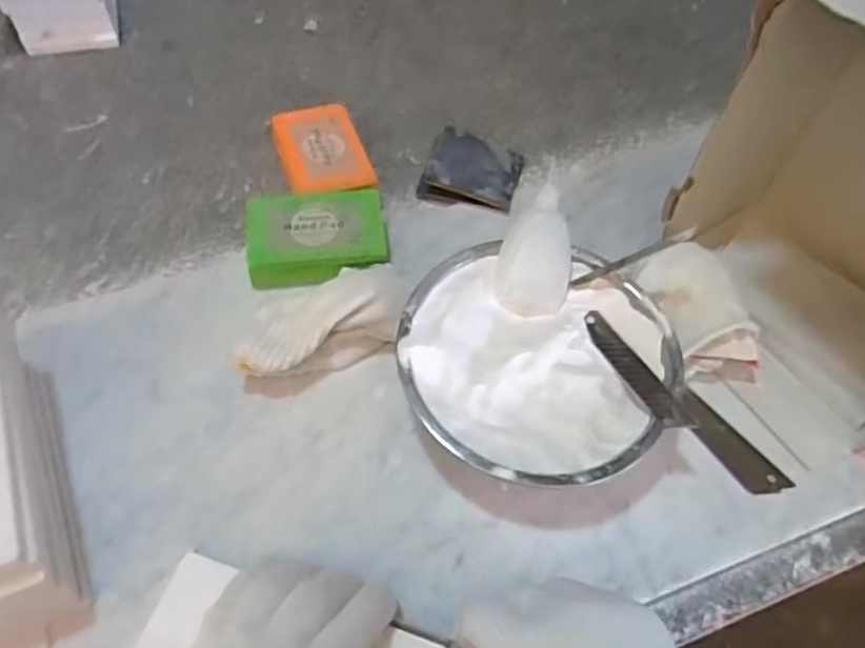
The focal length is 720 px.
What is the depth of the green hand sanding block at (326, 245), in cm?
50.0
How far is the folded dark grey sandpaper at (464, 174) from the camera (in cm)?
56.4
